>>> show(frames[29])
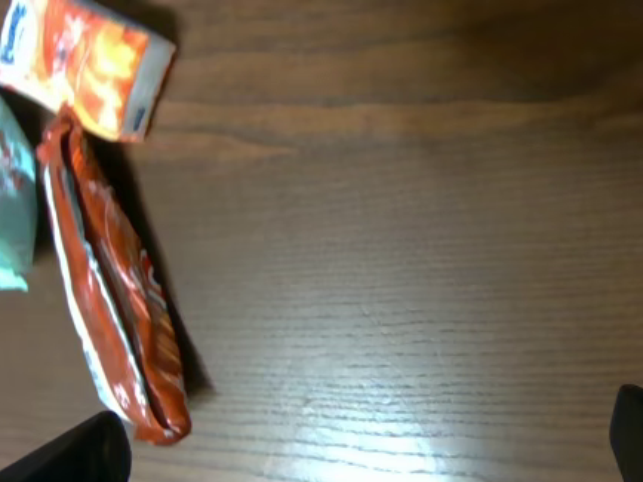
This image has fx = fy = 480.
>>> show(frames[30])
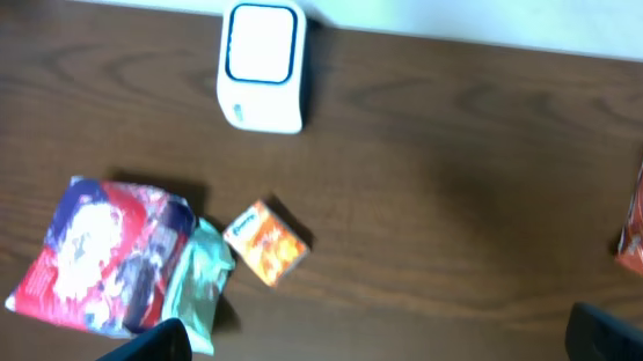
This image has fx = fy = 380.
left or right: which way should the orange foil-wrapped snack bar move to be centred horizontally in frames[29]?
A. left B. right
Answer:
B
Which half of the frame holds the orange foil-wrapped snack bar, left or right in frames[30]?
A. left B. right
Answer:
B
